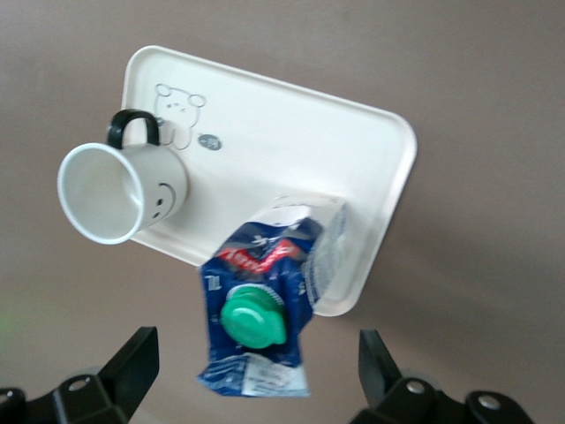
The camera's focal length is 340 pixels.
1. Turned upside down, would this picture show the cup on the gripper's right?
Yes
2. In an unaltered print of this photo, which half, right or left, should you tell a friend to check for the cup?
Left
3. If y counts upward from the bottom of the image, does max(y of the milk, y of the cup) equal the y of the milk?
No
